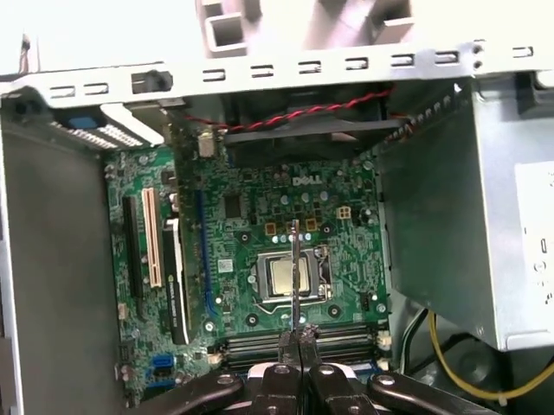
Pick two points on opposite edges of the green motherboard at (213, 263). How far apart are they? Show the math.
Actual size ≈ 24.1 cm
Edges: (115, 273), (381, 248)
Size in the image = sqrt((381 - 115)^2 + (273 - 248)^2) = 267 px
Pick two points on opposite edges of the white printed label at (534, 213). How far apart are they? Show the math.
Actual size ≈ 6.0 cm
Edges: (534, 163), (534, 279)
Size in the image = 279 - 163 = 116 px
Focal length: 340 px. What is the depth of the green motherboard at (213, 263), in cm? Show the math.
Distance = focal length * actual size / size in the image = 340 * 24.1 / 267 = 30.7 cm
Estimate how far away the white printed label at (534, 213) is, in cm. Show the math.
Distance = focal length * actual size / size in the image = 340 * 6.0 / 116 = 17.6 cm
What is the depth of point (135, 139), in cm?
27.8
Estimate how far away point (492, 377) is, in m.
0.325
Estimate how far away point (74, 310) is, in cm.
23.7
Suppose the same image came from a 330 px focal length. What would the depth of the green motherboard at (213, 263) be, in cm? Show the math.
Distance = focal length * actual size / size in the image = 330 * 24.1 / 267 = 29.8 cm
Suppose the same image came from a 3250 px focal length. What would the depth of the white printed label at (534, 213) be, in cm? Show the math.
Distance = focal length * actual size / size in the image = 3250 * 6.0 / 116 = 168.1 cm
